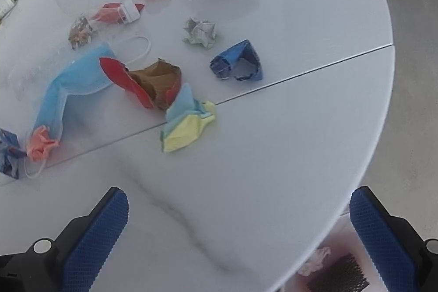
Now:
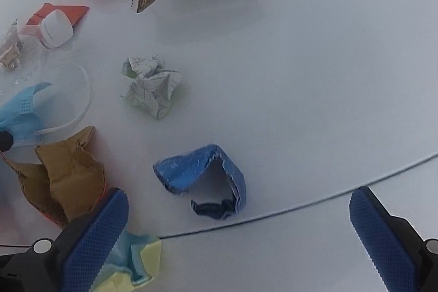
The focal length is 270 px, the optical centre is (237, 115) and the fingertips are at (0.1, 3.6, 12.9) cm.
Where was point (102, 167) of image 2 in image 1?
[178, 69]
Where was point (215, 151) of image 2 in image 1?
[247, 43]
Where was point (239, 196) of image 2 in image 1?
[260, 67]
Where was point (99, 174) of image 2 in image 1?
[176, 74]
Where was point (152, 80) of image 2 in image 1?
[206, 24]
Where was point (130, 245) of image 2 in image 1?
[197, 101]
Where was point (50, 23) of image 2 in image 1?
[127, 6]
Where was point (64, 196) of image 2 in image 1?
[155, 83]
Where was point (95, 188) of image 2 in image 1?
[173, 81]
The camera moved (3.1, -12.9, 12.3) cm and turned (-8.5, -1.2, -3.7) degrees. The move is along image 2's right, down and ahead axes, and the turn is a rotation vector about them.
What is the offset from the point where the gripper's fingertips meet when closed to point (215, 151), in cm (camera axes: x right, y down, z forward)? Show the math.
Match in image 1: (247, 43)
Lens distortion: small
With the camera's turn undone = (247, 43) rotated by (8.5, 1.2, 3.7) degrees = (260, -1)
Disparity in y = -1 - 151 = -152 px
Pixels from centre = -1 - 115 = -116 px
Depth = (focal length × move down - pixels from centre × move ahead) / disparity = (270 × (-12.9) - (-116) × 12.3) / (-152) = (-3483 - (-1426.8)) / (-152) = -2056.2 / (-152) = 13.5 cm
Right of the camera = (x - centre x) × depth / focal length = (215 - 237) × 13.5 / 270 = -1.1 cm
Down from the camera = (y - centre y) × depth / focal length = (151 - 115) × 13.5 / 270 = 1.8 cm
Offset = (right, down, depth) - fingertips = (-1.1, 1.8, 13.5) - (0.1, 3.6, 12.9) = (-1.2, -1.8, 0.6) cm
Between the fingers? maybe
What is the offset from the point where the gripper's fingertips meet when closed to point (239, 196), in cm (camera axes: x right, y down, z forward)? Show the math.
Match in image 1: (260, 67)
Lens distortion: small
With the camera's turn undone = (260, 67) rotated by (8.5, 1.2, 3.7) degrees = (271, 26)
Disparity in y = 26 - 196 = -170 px
Pixels from centre = 26 - 115 = -89 px
Depth = (focal length × move down - pixels from centre × move ahead) / disparity = (270 × (-12.9) - (-89) × 12.3) / (-170) = (-3483 - (-1094.7)) / (-170) = -2388.3 / (-170) = 14.0 cm
Right of the camera ≈ 0.1 cm
Down from the camera ≈ 4.4 cm
Offset = (right, down, depth) - fingertips = (0.1, 4.4, 14.0) - (0.1, 3.6, 12.9) = (0.0, 0.8, 1.1) cm
Between the fingers? maybe
